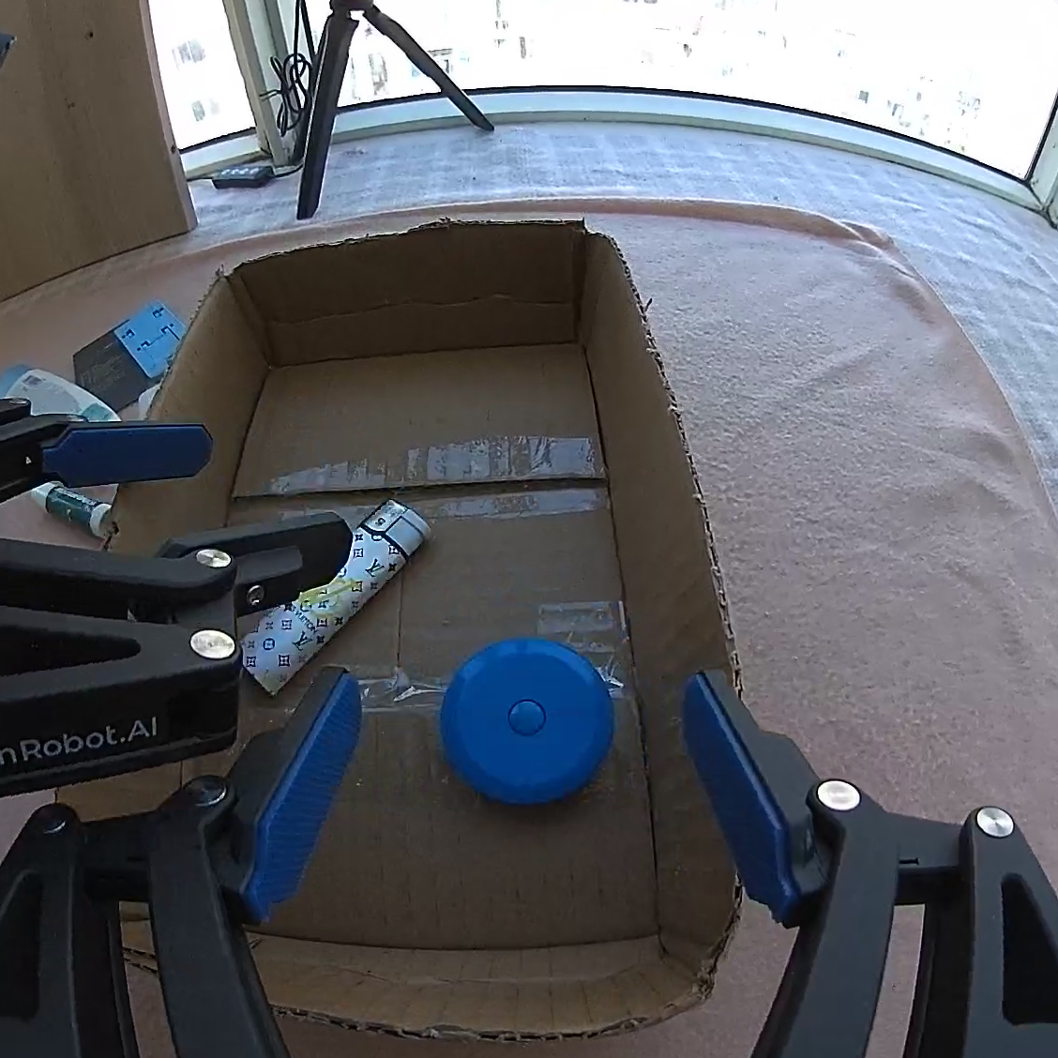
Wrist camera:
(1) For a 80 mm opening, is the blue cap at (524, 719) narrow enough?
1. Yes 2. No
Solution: 1.
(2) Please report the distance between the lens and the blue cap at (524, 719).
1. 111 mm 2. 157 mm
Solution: 2.
